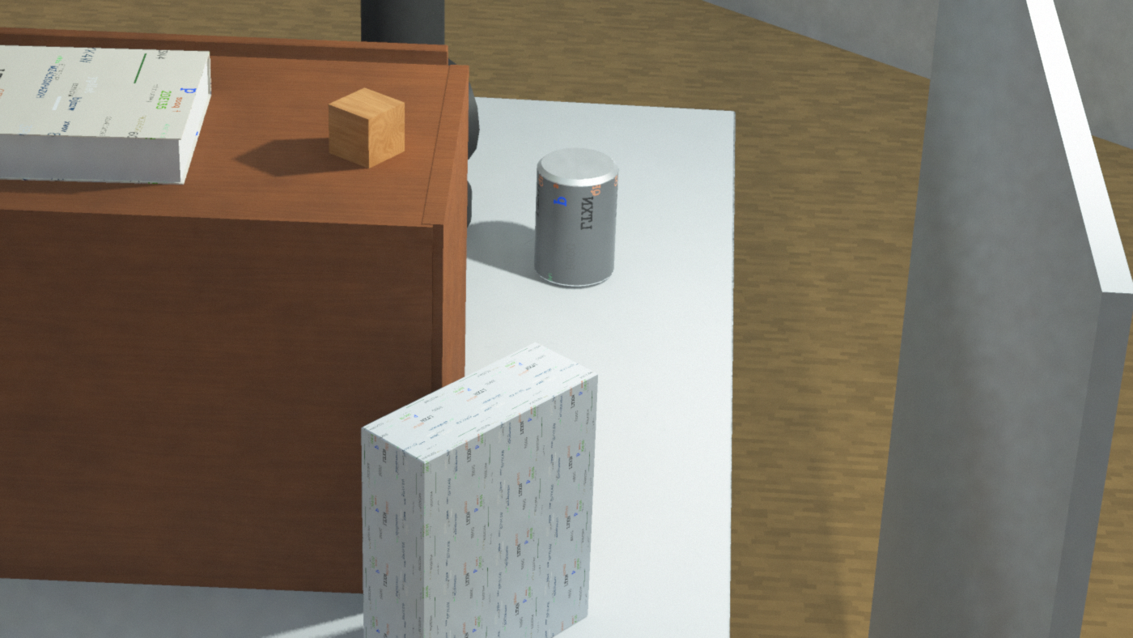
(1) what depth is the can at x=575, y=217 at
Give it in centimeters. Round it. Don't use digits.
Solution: two hundred twenty-three centimetres
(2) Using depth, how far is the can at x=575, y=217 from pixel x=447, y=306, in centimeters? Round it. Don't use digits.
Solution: forty-six centimetres
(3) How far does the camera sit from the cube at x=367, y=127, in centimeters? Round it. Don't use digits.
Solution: one hundred seventy-six centimetres
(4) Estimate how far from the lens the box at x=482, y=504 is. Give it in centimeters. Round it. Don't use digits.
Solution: one hundred sixty-nine centimetres
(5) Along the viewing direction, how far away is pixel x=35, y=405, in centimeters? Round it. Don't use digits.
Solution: one hundred seventy-eight centimetres
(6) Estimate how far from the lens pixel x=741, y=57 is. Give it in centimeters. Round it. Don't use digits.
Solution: five hundred one centimetres
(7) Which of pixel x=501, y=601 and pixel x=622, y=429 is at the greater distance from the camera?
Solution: pixel x=622, y=429
